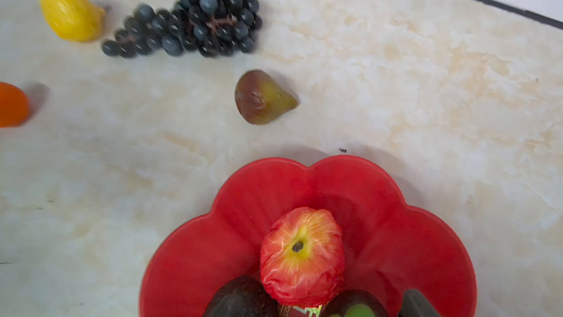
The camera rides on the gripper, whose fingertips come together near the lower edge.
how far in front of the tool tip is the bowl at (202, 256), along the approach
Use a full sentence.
Moving straight along its axis, the tool tip reaches the level of the bowl at (202, 256) after 10.1 cm.

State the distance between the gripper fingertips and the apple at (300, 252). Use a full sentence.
From the fingertips, the distance to the apple at (300, 252) comes to 10.1 cm.

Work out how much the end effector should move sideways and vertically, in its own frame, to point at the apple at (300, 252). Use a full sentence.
It's 1.6 cm to the left and 5.7 cm down in the gripper's frame.

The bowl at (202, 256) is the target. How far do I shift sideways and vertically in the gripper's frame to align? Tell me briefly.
It's 9.8 cm to the left and 8.2 cm down.

